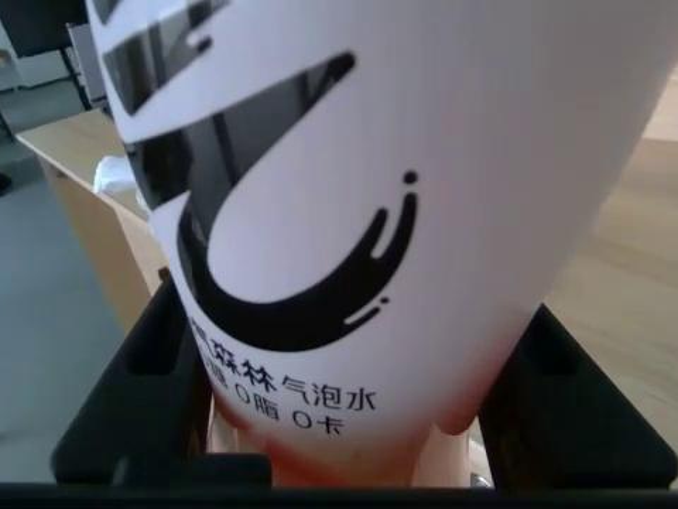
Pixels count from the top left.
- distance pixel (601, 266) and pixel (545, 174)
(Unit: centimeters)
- 41.2 cm
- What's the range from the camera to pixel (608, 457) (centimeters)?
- 7.0 cm
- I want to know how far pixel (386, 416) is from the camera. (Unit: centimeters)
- 7.3 cm
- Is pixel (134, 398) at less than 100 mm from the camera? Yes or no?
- yes
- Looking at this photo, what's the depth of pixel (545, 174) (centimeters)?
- 5.1 cm
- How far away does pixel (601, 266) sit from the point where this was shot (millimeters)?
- 411 mm
